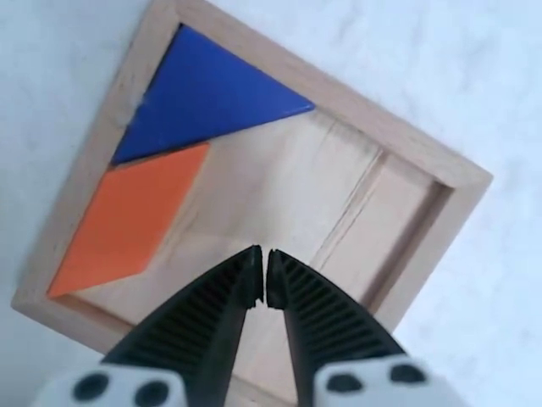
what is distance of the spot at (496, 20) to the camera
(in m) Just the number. 0.126
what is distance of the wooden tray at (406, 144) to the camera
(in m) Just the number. 0.133
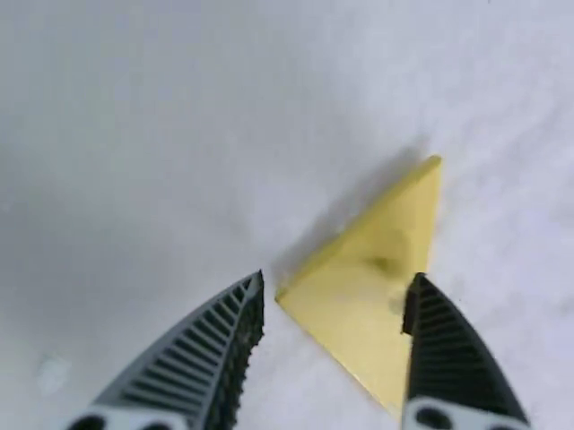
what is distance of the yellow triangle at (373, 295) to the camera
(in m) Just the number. 0.141
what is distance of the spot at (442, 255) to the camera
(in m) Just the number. 0.138
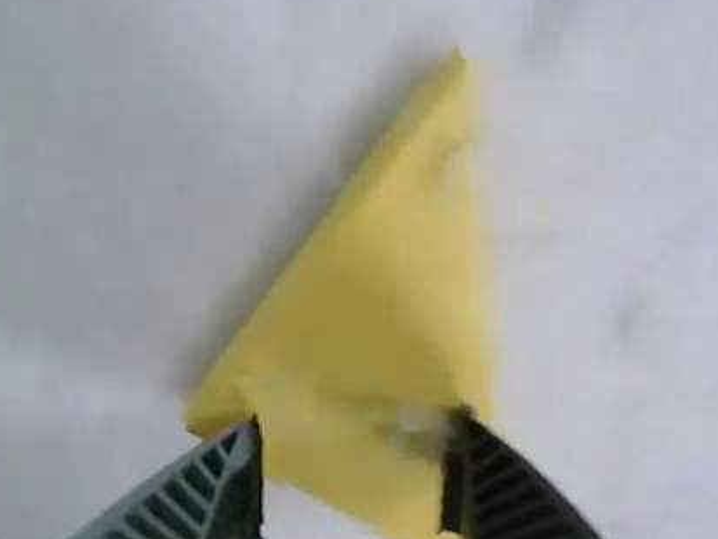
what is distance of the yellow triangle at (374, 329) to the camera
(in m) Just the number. 0.120
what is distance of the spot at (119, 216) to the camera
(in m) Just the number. 0.115
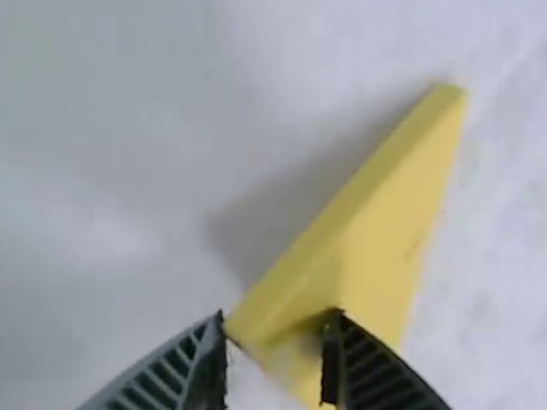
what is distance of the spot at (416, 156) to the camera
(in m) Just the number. 0.120
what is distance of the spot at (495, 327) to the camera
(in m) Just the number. 0.145
